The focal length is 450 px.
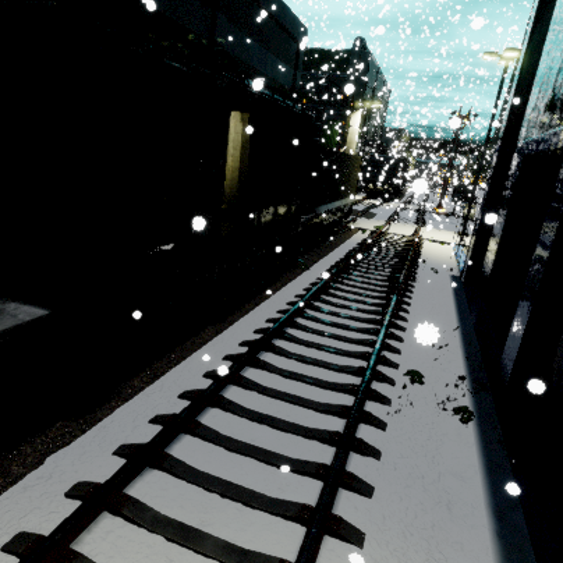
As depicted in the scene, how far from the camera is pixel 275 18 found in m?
22.6

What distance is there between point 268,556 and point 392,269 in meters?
14.3

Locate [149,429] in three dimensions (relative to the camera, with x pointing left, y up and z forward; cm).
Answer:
(176, -198, 577)

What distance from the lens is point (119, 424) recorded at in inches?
234

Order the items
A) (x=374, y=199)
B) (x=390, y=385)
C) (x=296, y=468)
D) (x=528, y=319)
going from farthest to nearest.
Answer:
(x=374, y=199), (x=390, y=385), (x=528, y=319), (x=296, y=468)

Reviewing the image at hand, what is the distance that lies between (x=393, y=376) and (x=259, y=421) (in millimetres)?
3158

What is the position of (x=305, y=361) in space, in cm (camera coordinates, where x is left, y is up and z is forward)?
(-45, -153, 838)

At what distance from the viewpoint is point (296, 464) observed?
5438mm

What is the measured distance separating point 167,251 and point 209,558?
4947mm

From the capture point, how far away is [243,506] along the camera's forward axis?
187 inches

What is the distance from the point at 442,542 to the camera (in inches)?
189

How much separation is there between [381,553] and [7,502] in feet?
12.7

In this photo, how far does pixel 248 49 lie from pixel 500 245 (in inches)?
562

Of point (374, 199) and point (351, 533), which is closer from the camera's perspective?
point (351, 533)

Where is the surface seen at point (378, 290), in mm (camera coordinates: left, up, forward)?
(-2964, -313, 13917)

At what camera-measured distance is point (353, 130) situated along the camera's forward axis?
50.3 meters

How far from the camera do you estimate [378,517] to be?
4868mm

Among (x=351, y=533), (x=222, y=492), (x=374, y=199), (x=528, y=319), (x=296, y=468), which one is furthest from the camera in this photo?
(x=374, y=199)

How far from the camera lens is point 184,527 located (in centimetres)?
429

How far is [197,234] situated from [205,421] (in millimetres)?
3821

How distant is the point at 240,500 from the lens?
187 inches

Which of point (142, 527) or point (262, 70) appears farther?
point (262, 70)

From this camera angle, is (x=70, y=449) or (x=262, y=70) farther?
(x=262, y=70)
